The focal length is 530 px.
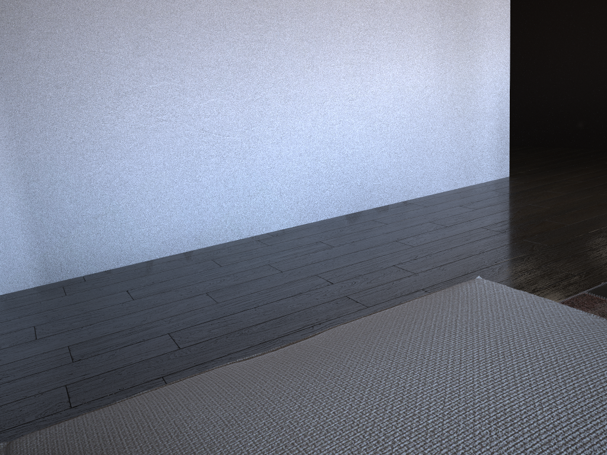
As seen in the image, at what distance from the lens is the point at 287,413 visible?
705 millimetres

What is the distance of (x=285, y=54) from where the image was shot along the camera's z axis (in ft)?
9.99

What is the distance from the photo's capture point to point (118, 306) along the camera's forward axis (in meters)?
2.24

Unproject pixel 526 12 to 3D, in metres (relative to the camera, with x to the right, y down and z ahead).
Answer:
(2.29, -2.25, 5.40)

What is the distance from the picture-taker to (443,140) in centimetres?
376

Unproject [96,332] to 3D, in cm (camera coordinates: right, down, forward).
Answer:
(-79, 39, 200)

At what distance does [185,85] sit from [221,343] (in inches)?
61.4

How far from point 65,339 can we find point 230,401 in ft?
4.75

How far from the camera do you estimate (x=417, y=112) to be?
3.60 meters

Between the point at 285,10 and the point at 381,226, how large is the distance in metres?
1.36

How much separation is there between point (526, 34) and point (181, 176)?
14.1 ft

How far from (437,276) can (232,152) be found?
1395mm

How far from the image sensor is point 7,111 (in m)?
2.42

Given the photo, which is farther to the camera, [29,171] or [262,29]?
[262,29]

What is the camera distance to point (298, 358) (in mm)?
888

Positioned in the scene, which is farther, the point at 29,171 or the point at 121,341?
the point at 29,171

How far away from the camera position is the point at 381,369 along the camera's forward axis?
2.57ft

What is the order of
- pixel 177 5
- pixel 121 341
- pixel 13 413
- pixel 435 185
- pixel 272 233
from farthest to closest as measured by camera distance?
pixel 435 185 → pixel 272 233 → pixel 177 5 → pixel 121 341 → pixel 13 413

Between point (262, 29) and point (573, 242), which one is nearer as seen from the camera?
point (573, 242)

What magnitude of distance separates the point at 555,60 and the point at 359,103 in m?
2.99

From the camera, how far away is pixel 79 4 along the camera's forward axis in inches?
97.7

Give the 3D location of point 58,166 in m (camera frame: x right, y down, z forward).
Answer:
(-1.20, -0.32, 2.56)

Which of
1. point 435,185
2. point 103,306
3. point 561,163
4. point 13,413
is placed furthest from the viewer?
point 561,163
